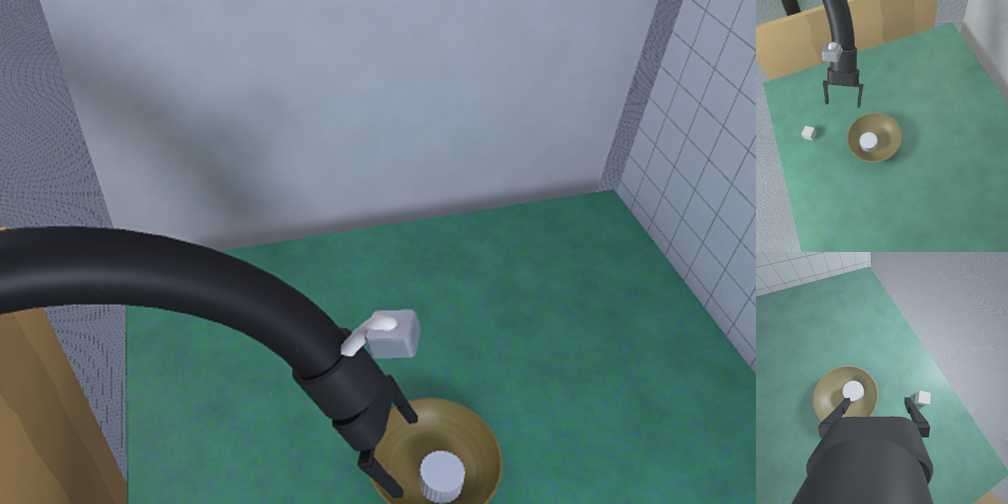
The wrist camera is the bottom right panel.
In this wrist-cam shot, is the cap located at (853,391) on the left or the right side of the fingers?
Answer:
Left.
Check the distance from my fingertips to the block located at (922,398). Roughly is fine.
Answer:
Approx. 184 mm.
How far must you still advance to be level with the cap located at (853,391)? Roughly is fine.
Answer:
Approx. 125 mm.
